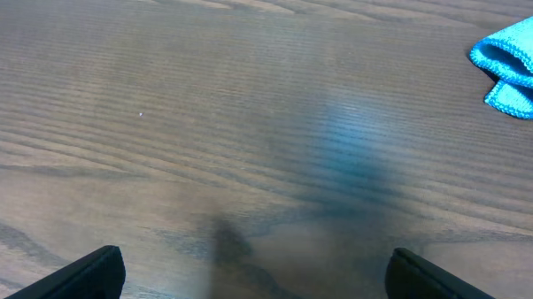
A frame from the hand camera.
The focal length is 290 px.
The horizontal and vertical correction to target the blue cloth near x=502, y=53 is 7.3 inches right and 2.0 inches up.
The axial distance from the jaws to the blue cloth near x=502, y=53 is 6.1 inches.
